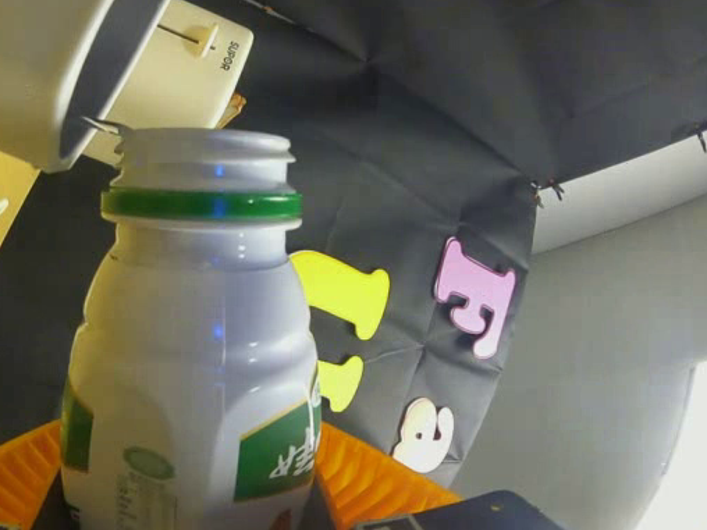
Q: i need the depth for pixel <472, 502>
Roughly is fine.
A: Roughly 9 cm
Q: Estimate the camera's range to pixel <337, 284>. Roughly is fine.
A: Roughly 98 cm
Q: Which sits in front relative to the camera, pixel <157, 214> or pixel <71, 148>?
A: Pixel <157, 214>
Q: If I'm looking through this camera, how far away is pixel <167, 520>? Roughly is fine.
A: Roughly 8 cm
Q: Report the point-to-point distance between pixel <337, 284> and pixel <167, 520>. Roughly is fine.
A: Roughly 91 cm
Q: Which has the lower depth value, pixel <53, 391> or pixel <447, 78>?
A: Pixel <53, 391>
Q: how far pixel <157, 214> from pixel <472, 502>
Roughly is fine.
A: Roughly 10 cm
